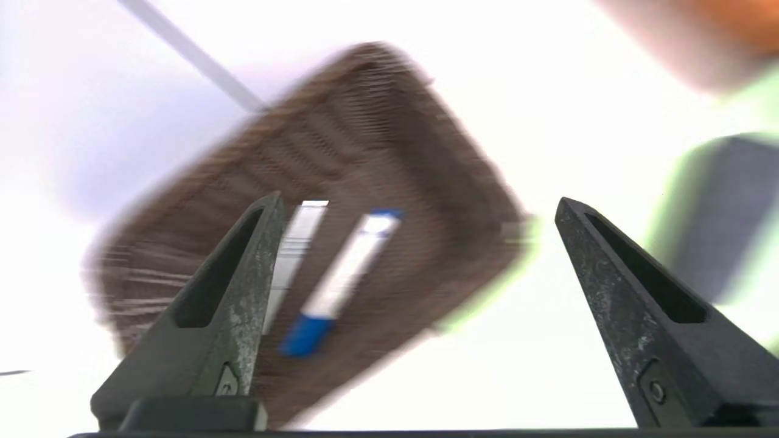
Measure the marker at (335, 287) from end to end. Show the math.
Physical size: about 15.6 cm
Opposite edges: (291, 356), (387, 210)
Size in the image = sqrt((387 - 291)^2 + (356 - 210)^2) = 175 px
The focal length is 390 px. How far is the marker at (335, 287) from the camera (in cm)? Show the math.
Distance from the camera = focal length * physical size / size in the image = 390 * 15.6 / 175 = 34.8 cm
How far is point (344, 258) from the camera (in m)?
0.356
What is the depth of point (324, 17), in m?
0.438
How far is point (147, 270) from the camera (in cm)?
33.4
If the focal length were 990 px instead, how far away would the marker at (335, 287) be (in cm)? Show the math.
Distance from the camera = focal length * physical size / size in the image = 990 * 15.6 / 175 = 88.3 cm
